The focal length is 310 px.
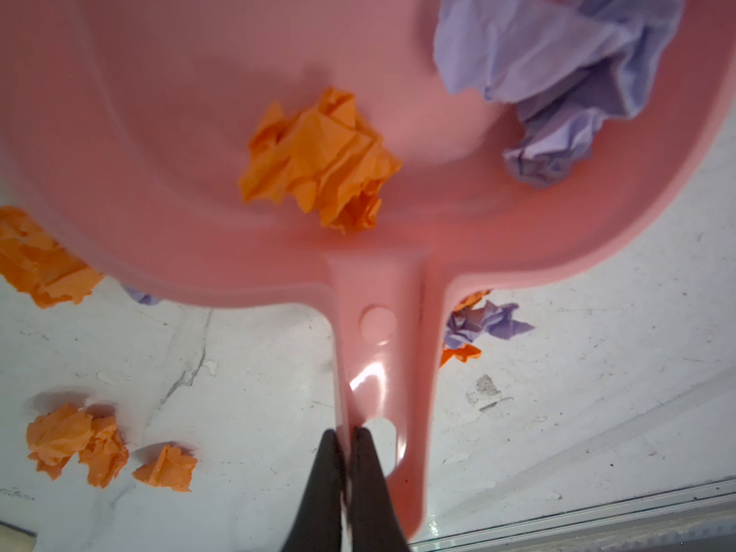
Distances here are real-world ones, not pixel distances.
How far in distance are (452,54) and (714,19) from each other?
0.049m

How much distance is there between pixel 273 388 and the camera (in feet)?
0.525

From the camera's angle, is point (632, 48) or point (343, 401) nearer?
point (632, 48)

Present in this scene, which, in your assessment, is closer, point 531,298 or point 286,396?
point 531,298

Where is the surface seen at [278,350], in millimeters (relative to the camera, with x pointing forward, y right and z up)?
(144, -42, -33)

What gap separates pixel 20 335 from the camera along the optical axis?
13.0 centimetres

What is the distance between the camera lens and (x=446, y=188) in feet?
0.312

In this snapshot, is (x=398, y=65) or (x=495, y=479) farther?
(x=495, y=479)

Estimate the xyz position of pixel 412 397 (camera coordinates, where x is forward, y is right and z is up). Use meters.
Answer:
(0.087, 0.012, -0.031)

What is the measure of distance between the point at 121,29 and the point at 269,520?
311 millimetres

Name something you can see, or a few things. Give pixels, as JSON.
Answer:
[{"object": "pink dustpan", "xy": [154, 143]}]

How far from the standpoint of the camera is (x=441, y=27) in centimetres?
6.6

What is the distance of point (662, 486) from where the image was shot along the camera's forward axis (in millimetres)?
250

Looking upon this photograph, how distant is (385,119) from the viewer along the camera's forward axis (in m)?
0.086

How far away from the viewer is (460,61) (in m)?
0.069

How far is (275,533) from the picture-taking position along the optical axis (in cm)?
27.5

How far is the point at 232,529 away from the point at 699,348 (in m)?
0.343
